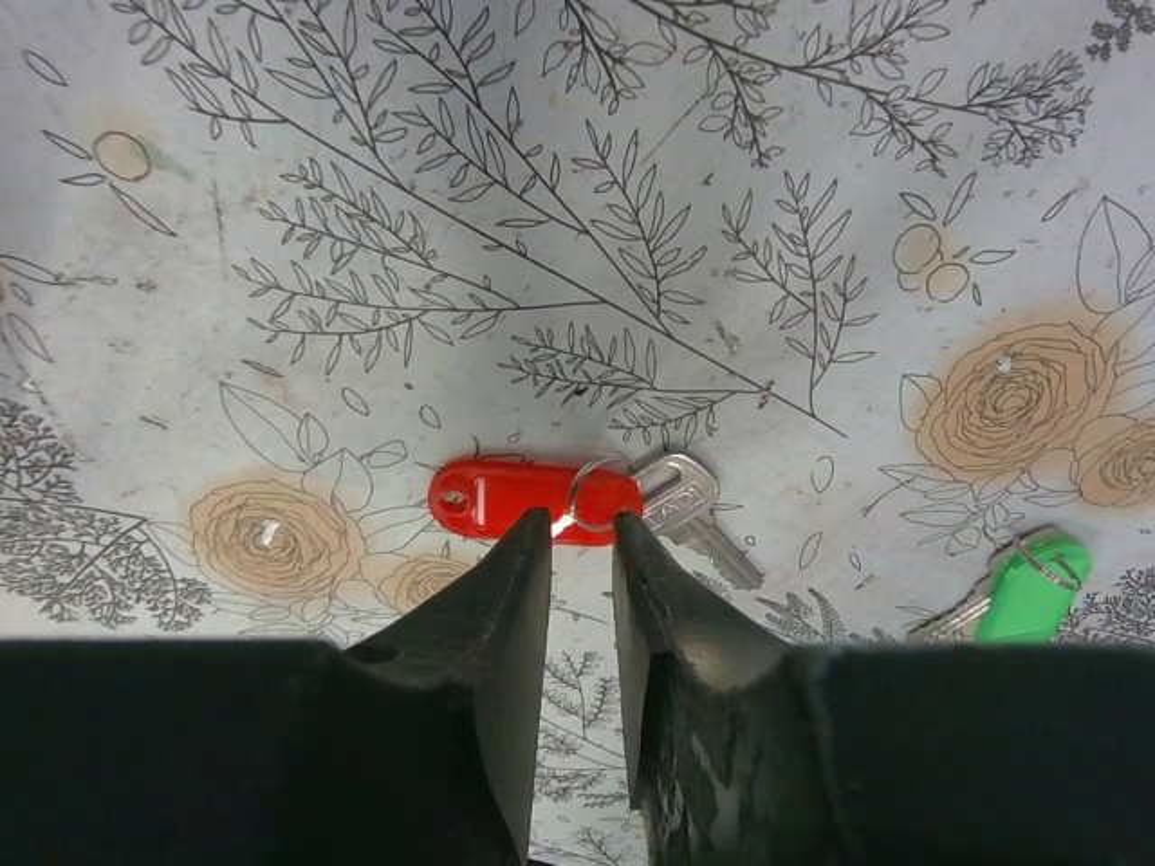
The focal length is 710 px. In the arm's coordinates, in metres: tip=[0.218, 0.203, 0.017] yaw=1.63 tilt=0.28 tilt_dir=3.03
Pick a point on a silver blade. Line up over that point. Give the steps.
Silver blade: at (690, 509)
Where the gripper would land: (579, 503)
Error right in the picture: about 0.026 m
Error up in the picture: about -0.007 m
Picture right, in the arm's axes = (cos(yaw), sin(yaw)) = (cos(1.63), sin(1.63)) = (-0.059, 0.998)
Picture up, in the arm's axes = (-sin(yaw), cos(yaw)) = (-0.998, -0.059)
Move = error right * picture right + error up * picture up = 0.026 * (-0.059, 0.998) + (-0.007) * (-0.998, -0.059) = (0.005, 0.026) m
Goal = tip + move = (0.218, 0.203) + (0.005, 0.026) = (0.223, 0.229) m
Distance to move = sqrt(0.005^2 + 0.026^2) = 0.026 m
Lined up before moving (within 0.02 m)? 0.026 >= 0.02, so no
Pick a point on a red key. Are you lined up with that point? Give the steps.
Red key: at (517, 498)
Where the gripper would land: (579, 503)
Error right in the picture: about -0.014 m
Error up in the picture: about 0.002 m
Picture right, in the arm's axes = (cos(yaw), sin(yaw)) = (cos(1.63), sin(1.63)) = (-0.059, 0.998)
Picture up, in the arm's axes = (-sin(yaw), cos(yaw)) = (-0.998, -0.059)
Move = error right * picture right + error up * picture up = -0.014 * (-0.059, 0.998) + 0.002 * (-0.998, -0.059) = (-0.001, -0.014) m
Goal = tip + move = (0.218, 0.203) + (-0.001, -0.014) = (0.217, 0.189) m
Distance to move = sqrt((-0.001)^2 + (-0.014)^2) = 0.014 m
Lined up (within 0.02 m)? 0.014 < 0.02, so yes
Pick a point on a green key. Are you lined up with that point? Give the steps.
Green key: at (1027, 590)
Where the gripper would land: (579, 503)
Error right in the picture: about 0.117 m
Error up in the picture: about -0.037 m
Picture right, in the arm's axes = (cos(yaw), sin(yaw)) = (cos(1.63), sin(1.63)) = (-0.059, 0.998)
Picture up, in the arm's axes = (-sin(yaw), cos(yaw)) = (-0.998, -0.059)
Move = error right * picture right + error up * picture up = 0.117 * (-0.059, 0.998) + (-0.037) * (-0.998, -0.059) = (0.030, 0.119) m
Goal = tip + move = (0.218, 0.203) + (0.030, 0.119) = (0.248, 0.322) m
Distance to move = sqrt(0.030^2 + 0.119^2) = 0.123 m
Lined up (within 0.02 m)? 0.123 >= 0.02, so no
